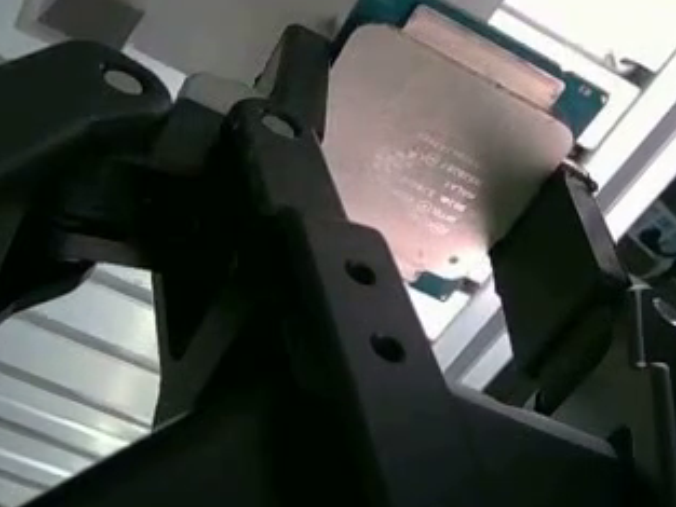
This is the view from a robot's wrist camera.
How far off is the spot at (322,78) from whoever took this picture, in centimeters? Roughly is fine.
13

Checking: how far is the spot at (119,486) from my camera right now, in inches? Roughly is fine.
3

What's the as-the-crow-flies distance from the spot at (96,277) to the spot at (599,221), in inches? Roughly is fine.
12

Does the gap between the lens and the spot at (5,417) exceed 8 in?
Yes

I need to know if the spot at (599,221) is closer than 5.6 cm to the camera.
No

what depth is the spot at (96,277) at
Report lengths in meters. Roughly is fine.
0.39

